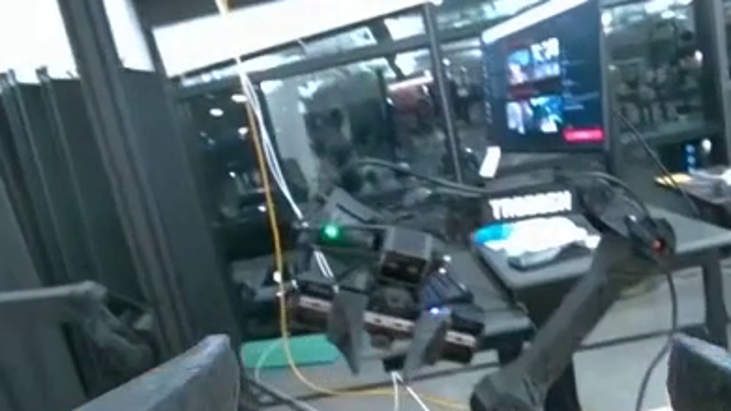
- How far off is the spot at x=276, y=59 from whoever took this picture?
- 11.5 feet
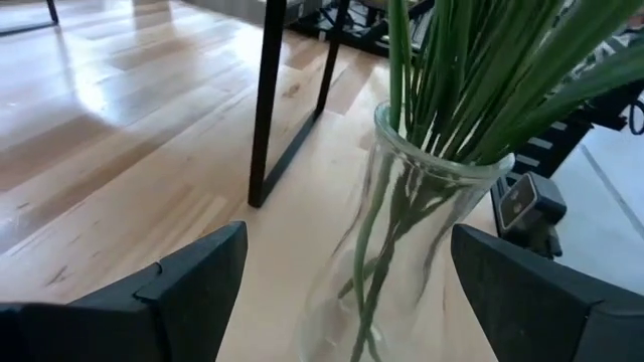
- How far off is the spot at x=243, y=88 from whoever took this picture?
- 1.4 feet
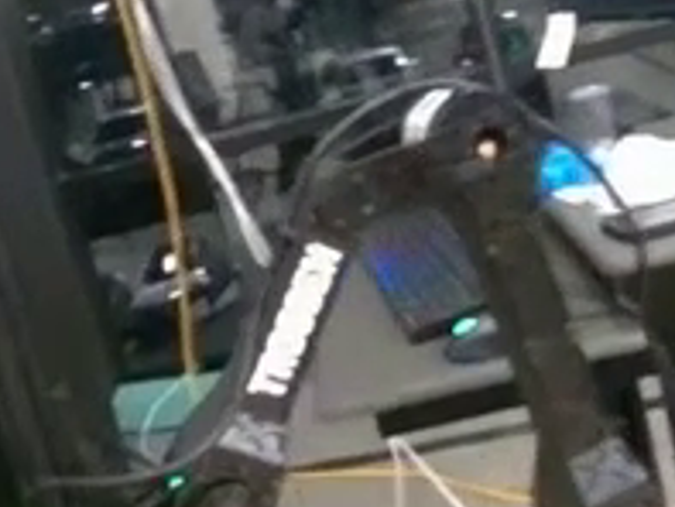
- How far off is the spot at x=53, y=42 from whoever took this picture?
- 11.4 feet
